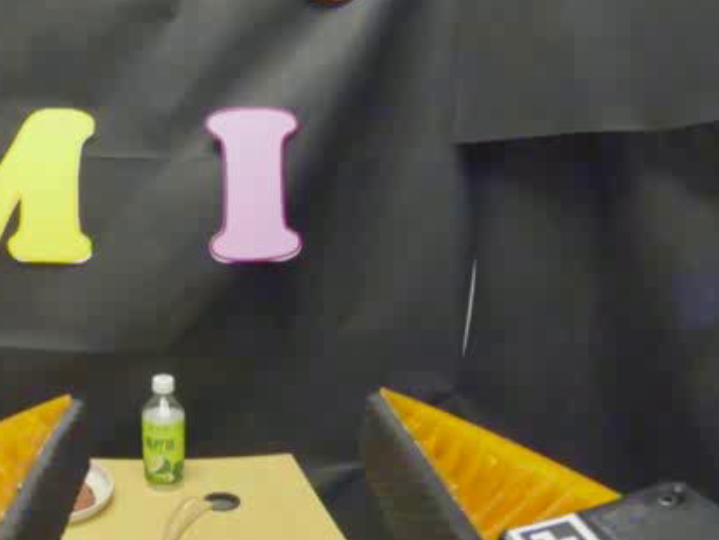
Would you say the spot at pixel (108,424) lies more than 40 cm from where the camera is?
yes
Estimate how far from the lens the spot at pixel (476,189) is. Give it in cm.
Approximately 117.7 cm.
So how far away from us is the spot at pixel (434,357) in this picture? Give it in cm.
Estimated at 119.4 cm.
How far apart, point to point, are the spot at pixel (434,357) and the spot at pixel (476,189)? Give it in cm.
About 40.8 cm, straight-line.
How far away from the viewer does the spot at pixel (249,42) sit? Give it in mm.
It's 975 mm away.
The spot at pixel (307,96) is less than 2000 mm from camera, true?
yes
